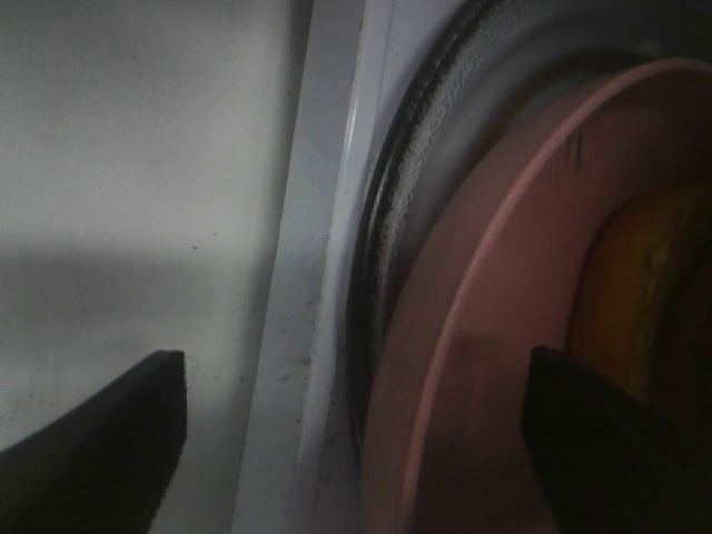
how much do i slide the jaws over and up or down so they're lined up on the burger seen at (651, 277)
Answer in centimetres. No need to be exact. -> Adjust 9 cm right and 0 cm up.
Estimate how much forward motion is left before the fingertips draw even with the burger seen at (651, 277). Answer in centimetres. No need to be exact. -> 5 cm.
